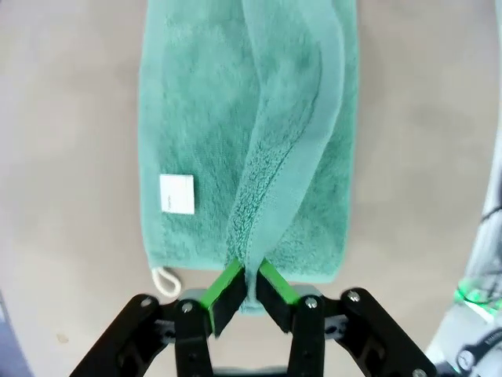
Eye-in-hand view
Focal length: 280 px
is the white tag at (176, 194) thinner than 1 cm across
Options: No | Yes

No

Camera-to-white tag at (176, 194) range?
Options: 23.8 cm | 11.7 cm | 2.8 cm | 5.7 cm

23.8 cm

